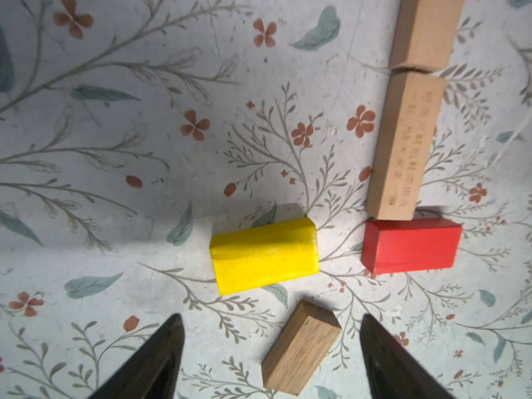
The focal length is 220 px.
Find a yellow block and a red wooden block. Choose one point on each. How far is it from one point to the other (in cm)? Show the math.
Yellow block: pixel (265, 255), depth ≈ 12.4 cm
Red wooden block: pixel (416, 244), depth ≈ 14.1 cm
Gap across the image ≈ 9.5 cm
Depth gap = 14.1 - 12.4 = 1.7 cm
Total distance = sqrt(gap across the image^2 + depth gap^2) = sqrt(9.5^2 + 1.7^2) = 9.7 cm
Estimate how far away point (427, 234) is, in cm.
14.0
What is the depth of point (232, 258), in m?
0.120
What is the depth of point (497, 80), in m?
0.136
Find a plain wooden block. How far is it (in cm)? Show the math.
Position in the image: (312, 330)
Opposite edges: (278, 337), (319, 362)
Apparent span = sqrt((319 - 278)^2 + (362 - 337)^2) = 48 px
Actual span ≈ 3.2 cm
Distance from the camera = focal length * actual span / apparent span = 220 * 3.2 / 48 = 14.7 cm
